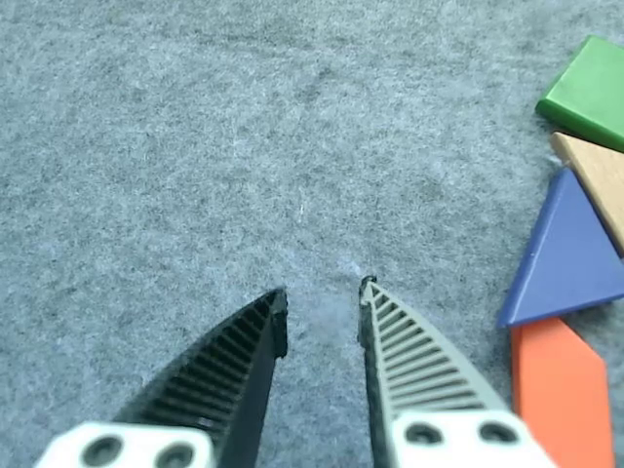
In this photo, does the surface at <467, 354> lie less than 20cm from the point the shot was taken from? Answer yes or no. yes
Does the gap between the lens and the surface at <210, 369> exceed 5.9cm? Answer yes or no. yes
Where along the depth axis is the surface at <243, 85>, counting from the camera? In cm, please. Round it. 20
